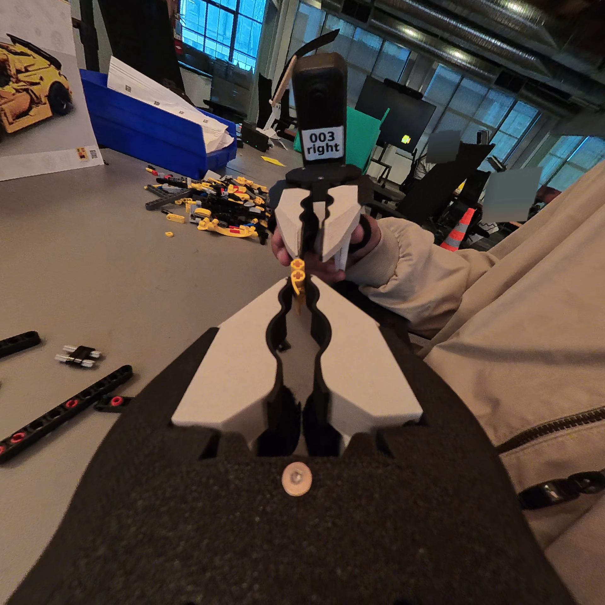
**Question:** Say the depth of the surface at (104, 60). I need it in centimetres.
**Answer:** 309.6

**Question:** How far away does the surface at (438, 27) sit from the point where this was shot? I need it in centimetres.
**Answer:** 400.1

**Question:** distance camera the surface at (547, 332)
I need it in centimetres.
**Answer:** 21.0

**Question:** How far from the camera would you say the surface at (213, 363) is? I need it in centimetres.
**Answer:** 8.0

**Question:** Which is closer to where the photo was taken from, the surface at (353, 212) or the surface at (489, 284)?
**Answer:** surface at (353, 212)

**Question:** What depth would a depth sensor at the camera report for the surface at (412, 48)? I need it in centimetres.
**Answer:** 474.5

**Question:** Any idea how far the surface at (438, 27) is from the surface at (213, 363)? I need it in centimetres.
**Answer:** 625.2

